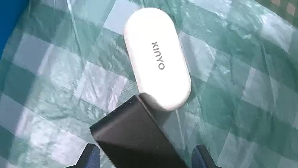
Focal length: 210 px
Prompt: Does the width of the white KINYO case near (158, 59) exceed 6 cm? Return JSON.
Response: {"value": false}

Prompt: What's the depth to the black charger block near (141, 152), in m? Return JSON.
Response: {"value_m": 0.121}

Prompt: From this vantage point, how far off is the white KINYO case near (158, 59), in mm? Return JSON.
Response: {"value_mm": 134}

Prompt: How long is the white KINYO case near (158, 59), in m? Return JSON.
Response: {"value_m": 0.074}

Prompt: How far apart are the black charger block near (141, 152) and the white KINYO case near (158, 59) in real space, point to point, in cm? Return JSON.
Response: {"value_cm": 6.0}

